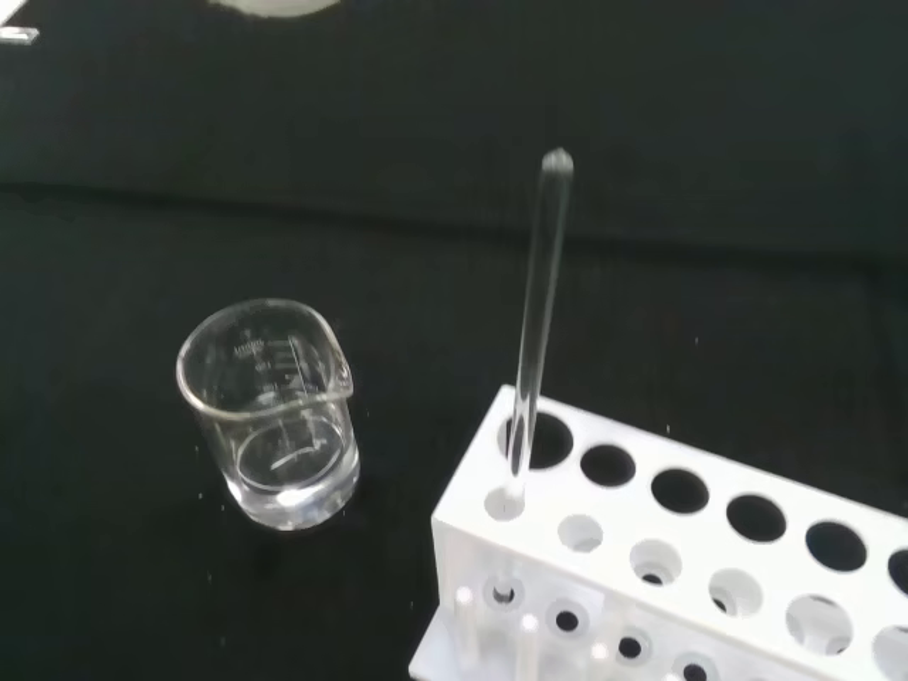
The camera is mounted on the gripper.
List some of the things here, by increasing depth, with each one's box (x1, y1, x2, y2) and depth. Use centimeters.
1. glass stirring rod: [505, 149, 573, 501]; 21.1 cm
2. white test tube rack: [410, 386, 908, 681]; 31.9 cm
3. glass beaker: [176, 299, 359, 531]; 42.4 cm

